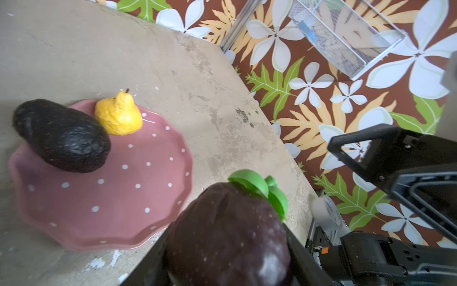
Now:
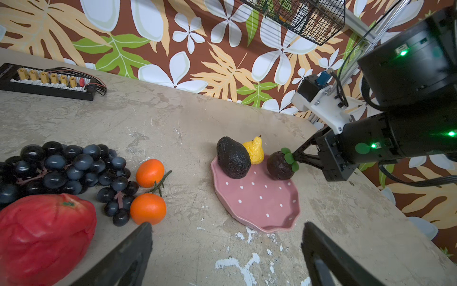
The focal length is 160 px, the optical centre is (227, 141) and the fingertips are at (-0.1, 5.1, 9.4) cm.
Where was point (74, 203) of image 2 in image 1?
out of view
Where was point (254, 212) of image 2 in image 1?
[124, 216]
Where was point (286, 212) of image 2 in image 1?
[175, 194]
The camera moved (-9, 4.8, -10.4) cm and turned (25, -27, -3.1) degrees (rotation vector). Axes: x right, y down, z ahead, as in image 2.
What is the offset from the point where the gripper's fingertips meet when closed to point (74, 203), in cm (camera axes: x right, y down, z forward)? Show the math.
Match in image 1: out of view, so can't triangulate
Estimated depth: about 15.7 cm
Right of the camera: about -15.0 cm
Down from the camera: about 5.7 cm
Offset = (right, down, depth) - fingertips = (-15.0, 5.7, 15.7) - (-0.1, 5.1, 9.4) = (-14.9, 0.6, 6.3) cm
Is that point where the fingertips would close? no
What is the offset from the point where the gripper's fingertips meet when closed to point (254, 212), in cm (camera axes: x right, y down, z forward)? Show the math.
Match in image 1: (124, 216)
Lens distortion: small
Corrected for the turn = (124, 216) rotated by (-25, 27, 3.1) degrees = (189, 296)
Shift in y = 296 - 212 = 84 px
Pixels from centre = 296 - 141 = 155 px
Depth = (focal length * move down - pixels from centre * move ahead) / shift = (160 * 4.8 - 155 * (-10.4)) / 84 = (768 - (-1612)) / 84 = 2380 / 84 = 28.3 cm
Right of the camera: about 4.8 cm
Down from the camera: about 11.7 cm
Offset = (right, down, depth) - fingertips = (4.8, 11.7, 28.3) - (-0.1, 5.1, 9.4) = (4.9, 6.6, 18.9) cm
Is that point where the fingertips would close? no
